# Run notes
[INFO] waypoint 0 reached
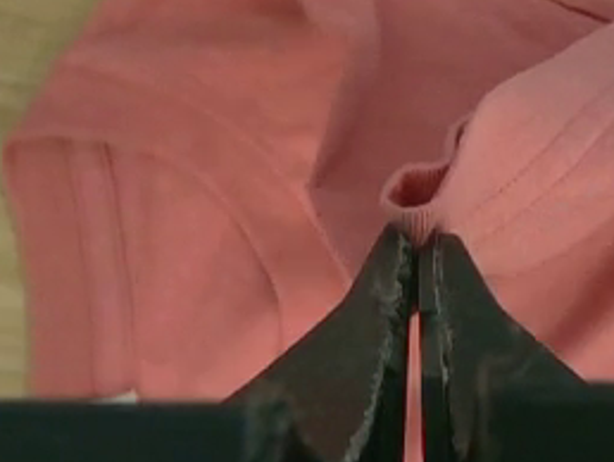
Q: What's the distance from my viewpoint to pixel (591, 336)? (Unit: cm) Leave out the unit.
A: 30.7
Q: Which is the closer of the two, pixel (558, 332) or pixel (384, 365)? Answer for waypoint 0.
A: pixel (384, 365)
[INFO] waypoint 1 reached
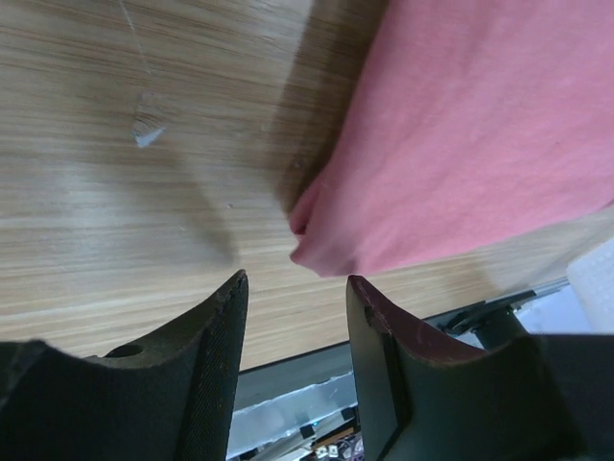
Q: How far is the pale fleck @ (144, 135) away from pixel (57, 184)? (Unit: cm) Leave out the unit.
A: 2.4
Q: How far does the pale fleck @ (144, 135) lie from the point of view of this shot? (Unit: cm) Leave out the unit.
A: 8.8
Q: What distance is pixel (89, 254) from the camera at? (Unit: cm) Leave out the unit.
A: 11.4
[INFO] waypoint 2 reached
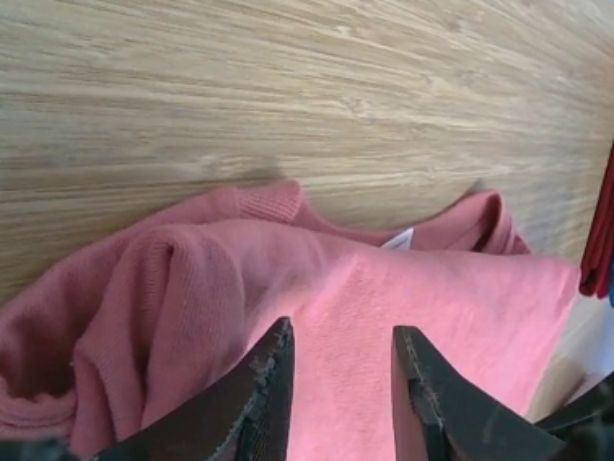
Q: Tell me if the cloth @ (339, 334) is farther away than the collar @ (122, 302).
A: yes
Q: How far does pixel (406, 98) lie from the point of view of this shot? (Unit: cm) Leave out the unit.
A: 21.7
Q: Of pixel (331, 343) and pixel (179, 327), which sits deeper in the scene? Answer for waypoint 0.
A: pixel (179, 327)
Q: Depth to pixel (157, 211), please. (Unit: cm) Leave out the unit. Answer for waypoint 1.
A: 11.1
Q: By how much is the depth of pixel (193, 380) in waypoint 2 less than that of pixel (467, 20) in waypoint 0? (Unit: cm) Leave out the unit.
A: 17.7
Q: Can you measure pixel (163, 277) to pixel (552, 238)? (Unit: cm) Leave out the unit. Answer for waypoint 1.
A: 35.7
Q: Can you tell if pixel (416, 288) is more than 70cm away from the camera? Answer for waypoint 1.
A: no
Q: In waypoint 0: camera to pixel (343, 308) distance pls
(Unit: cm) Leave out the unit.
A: 11.1
